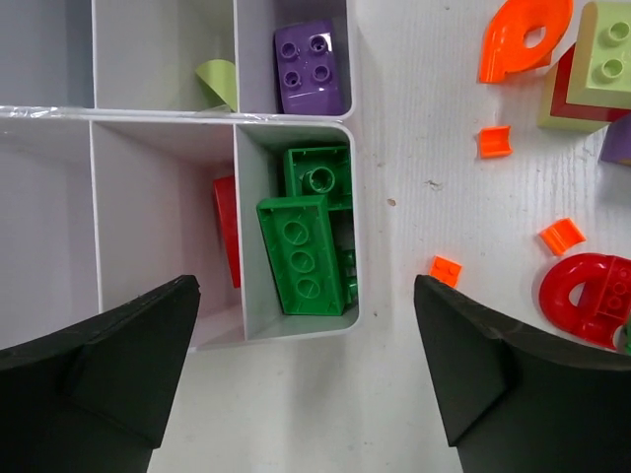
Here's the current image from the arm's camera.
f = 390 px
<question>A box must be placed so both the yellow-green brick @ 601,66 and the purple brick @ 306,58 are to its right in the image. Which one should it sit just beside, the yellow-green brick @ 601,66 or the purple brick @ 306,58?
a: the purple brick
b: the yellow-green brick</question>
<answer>a</answer>
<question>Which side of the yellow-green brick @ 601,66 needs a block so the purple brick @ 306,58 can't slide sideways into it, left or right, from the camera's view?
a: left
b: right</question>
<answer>a</answer>
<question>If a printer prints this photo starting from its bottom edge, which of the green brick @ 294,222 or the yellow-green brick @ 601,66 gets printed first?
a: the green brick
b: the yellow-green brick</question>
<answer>a</answer>
